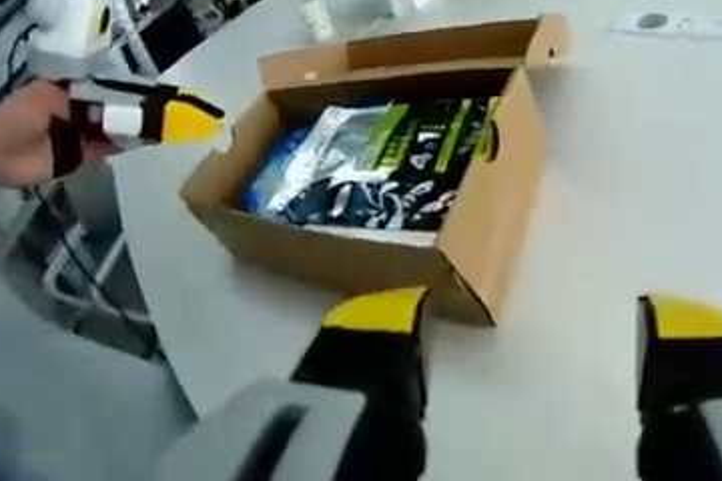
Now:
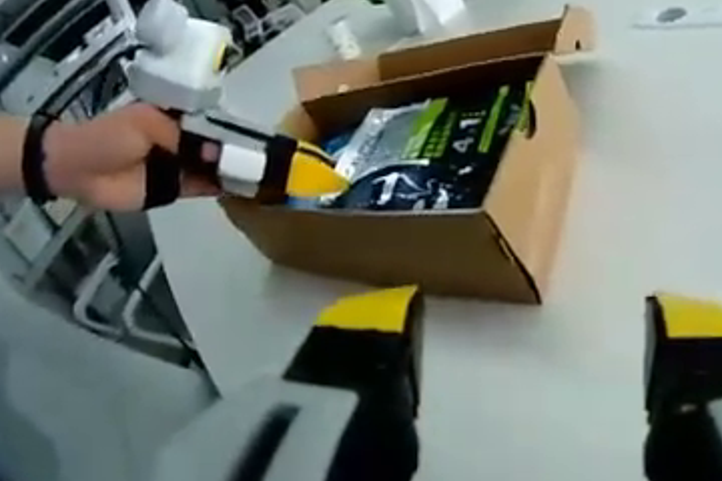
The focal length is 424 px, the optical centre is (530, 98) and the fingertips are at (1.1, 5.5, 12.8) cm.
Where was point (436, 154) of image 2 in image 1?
[392, 167]
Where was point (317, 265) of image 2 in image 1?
[278, 267]
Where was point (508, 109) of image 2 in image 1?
[469, 125]
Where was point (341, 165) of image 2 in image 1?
[296, 165]
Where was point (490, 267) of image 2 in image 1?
[444, 293]
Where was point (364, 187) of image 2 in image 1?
[317, 193]
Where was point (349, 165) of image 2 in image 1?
[304, 166]
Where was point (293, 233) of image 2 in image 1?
[251, 237]
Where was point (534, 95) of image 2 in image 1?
[498, 113]
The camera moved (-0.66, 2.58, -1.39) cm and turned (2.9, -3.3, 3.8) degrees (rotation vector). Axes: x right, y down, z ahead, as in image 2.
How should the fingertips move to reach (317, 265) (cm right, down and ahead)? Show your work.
In image 1: (278, 267)
Lens distortion: too large to triangulate
Estimated depth: about 29.9 cm
Right of the camera: about -17.6 cm
Down from the camera: about 13.8 cm
From the fingertips = (right, down, depth) - fingertips = (-17.6, 13.8, 29.9) - (1.1, 5.5, 12.8) = (-18.7, 8.3, 17.1) cm
If I closed now, would that point be between the fingertips? no
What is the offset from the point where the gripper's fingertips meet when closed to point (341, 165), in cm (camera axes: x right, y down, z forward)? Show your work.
In image 1: (296, 165)
Lens distortion: too large to triangulate
Estimated depth: about 30.4 cm
Right of the camera: about -14.7 cm
Down from the camera: about 5.2 cm
From the fingertips = (right, down, depth) - fingertips = (-14.7, 5.2, 30.4) - (1.1, 5.5, 12.8) = (-15.8, -0.3, 17.6) cm
If I closed now, would that point be between the fingertips? no
